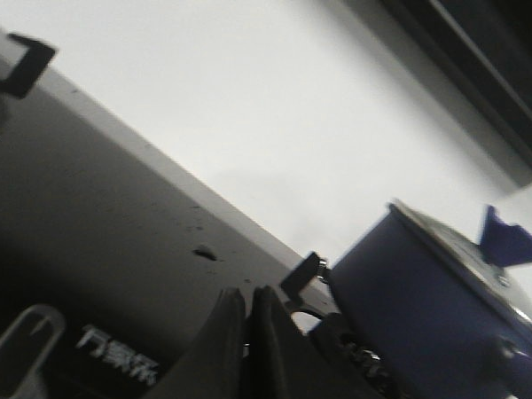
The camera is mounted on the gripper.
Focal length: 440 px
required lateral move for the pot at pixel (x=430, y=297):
right
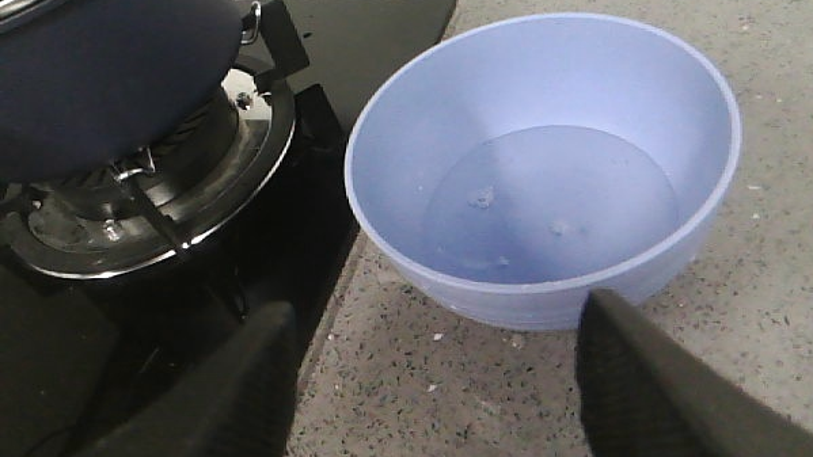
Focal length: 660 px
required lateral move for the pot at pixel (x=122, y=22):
left
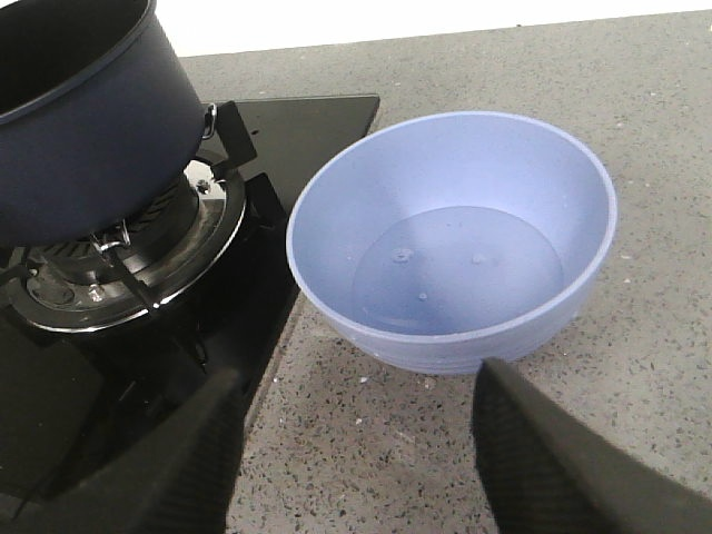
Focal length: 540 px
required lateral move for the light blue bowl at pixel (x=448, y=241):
right
